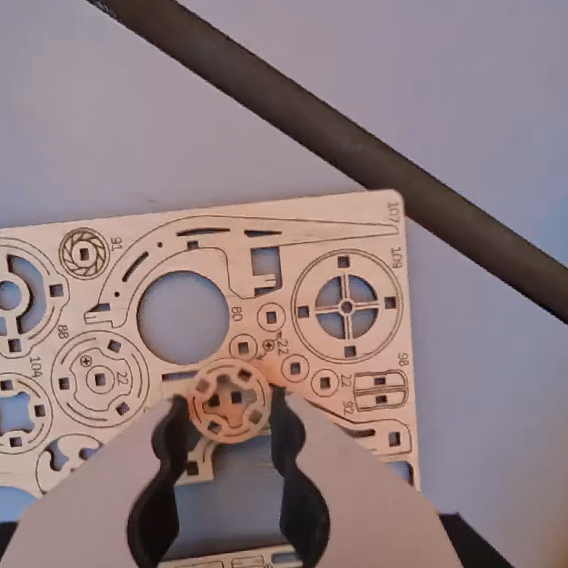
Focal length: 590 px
i need the depth for the point at (513,275)
Report lengths in cm. Digits only.
18.9
Estimate how far from the lens the point at (181,338) is. Report lengths in cm. Digits only.
16.3
Does the point at (93,464) appear deeper in the image than the point at (57,294)? (Y/N)
N
Distance of the point at (222,60) from the lens in cm? Digits only.
18.7
The point at (513,275) to the point at (222,60), how far in cm? Digits only.
10.3
Does the gap between the lens and the point at (326,480) exceed 4.4 centimeters? (Y/N)
Y
For this image, is the point at (221,441) less than 20 centimeters away from the camera? (Y/N)
Y
